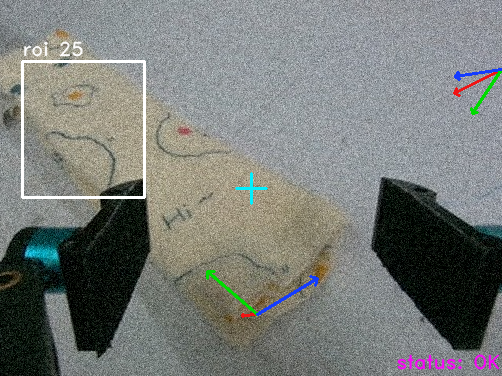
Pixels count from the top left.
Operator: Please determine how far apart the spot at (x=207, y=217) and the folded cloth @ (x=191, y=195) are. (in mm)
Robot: 15 millimetres.
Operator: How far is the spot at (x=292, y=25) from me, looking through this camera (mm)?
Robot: 266 millimetres.
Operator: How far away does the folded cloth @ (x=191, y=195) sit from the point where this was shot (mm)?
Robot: 160 millimetres.
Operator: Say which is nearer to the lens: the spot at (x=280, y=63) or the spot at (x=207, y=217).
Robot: The spot at (x=207, y=217).
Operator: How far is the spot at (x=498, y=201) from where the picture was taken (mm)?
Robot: 161 millimetres.
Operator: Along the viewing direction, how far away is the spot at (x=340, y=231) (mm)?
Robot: 164 millimetres.
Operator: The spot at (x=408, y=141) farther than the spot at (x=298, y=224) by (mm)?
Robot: 44 millimetres.
